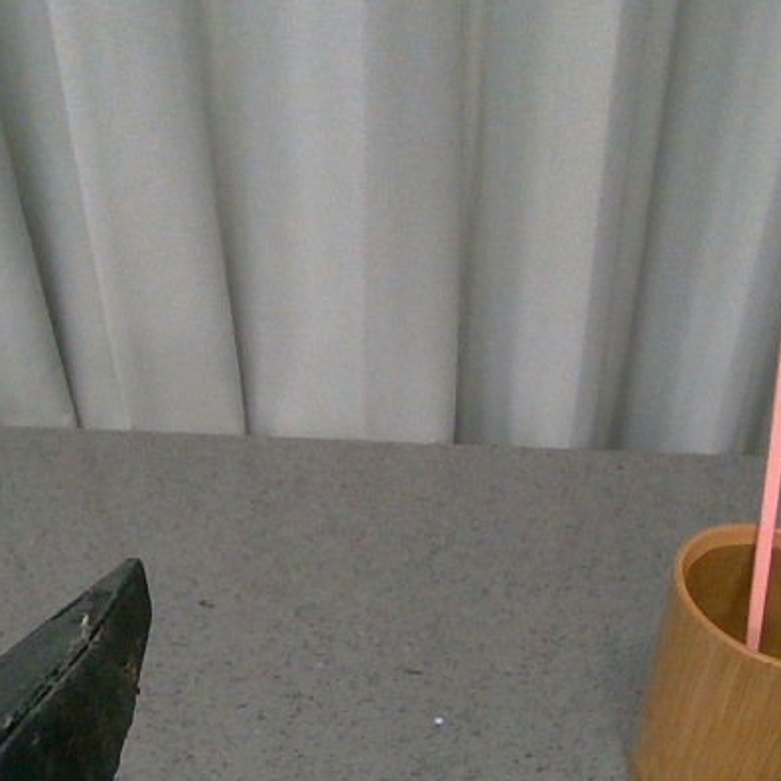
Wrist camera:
Check whether the round bamboo holder at x=732, y=758 lies right of the TCP. Reply YES or NO.
YES
What's the forward offset of the round bamboo holder at x=732, y=758 from the fingertips along the tool axis?
Only counting the approach direction, the round bamboo holder at x=732, y=758 is forward of the fingertip plane by 12.3 cm.
